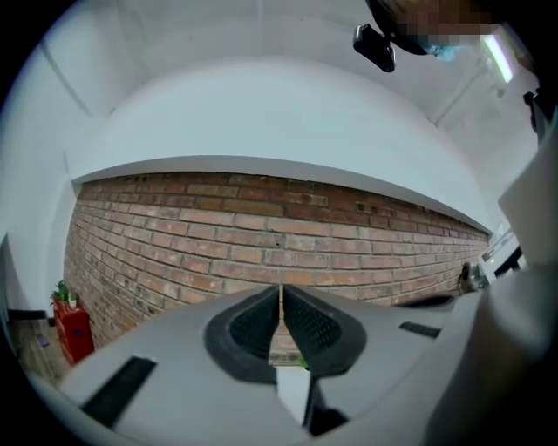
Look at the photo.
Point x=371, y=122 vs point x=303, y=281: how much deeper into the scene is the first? My estimate is 2.9 inches.
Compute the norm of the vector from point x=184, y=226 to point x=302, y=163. Estimated: 18.7 inches.
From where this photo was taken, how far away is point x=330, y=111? It's 18.9 inches away.
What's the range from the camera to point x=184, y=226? I'd say 17.1 inches.
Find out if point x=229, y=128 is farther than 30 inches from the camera No
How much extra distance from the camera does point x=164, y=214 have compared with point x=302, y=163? 2.4 inches, approximately.
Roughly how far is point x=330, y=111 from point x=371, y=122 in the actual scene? It's about 9.0 inches.
